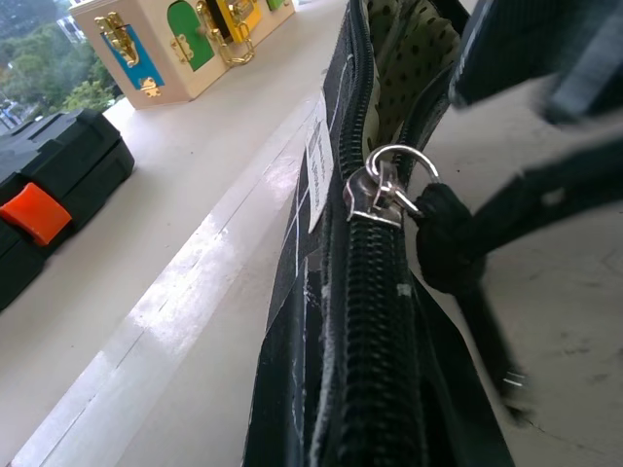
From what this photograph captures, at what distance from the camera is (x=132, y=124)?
16.25 inches

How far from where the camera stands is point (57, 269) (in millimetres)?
257

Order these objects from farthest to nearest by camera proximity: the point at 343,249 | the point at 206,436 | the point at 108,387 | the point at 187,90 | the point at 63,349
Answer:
the point at 187,90, the point at 63,349, the point at 108,387, the point at 206,436, the point at 343,249

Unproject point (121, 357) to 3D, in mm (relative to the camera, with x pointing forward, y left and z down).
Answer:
(182, 90, 57)

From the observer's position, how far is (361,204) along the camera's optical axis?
0.222 feet

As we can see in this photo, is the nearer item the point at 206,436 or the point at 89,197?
the point at 206,436

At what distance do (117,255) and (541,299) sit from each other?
0.23 metres

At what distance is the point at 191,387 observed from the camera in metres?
0.16

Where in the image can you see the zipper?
[365, 320]

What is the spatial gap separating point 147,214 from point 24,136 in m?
0.12

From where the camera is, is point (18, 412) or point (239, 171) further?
point (239, 171)

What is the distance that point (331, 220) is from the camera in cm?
7.0

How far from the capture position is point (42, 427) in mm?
167

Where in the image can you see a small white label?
[319,161]

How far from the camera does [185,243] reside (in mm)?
232

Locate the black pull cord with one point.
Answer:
(453,243)

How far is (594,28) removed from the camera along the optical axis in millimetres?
77

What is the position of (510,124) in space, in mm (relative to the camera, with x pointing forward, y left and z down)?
(220, -115, -66)

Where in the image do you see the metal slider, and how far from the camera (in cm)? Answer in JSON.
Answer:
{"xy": [375, 190], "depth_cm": 7.0}

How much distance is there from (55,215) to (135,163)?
0.10m

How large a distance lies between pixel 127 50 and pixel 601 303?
443mm
